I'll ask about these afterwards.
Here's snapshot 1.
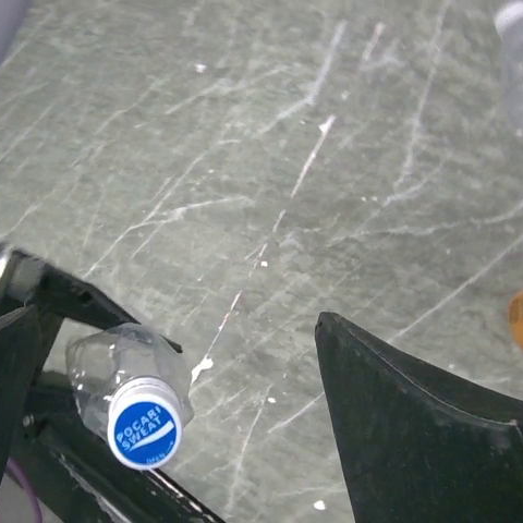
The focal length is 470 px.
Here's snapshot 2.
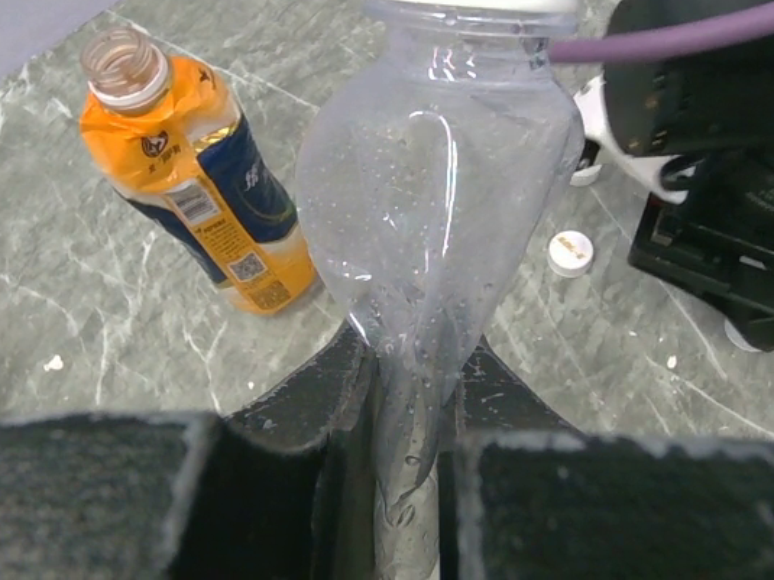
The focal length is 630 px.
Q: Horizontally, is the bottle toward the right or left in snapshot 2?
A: left
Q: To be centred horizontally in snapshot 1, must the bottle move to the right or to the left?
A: right
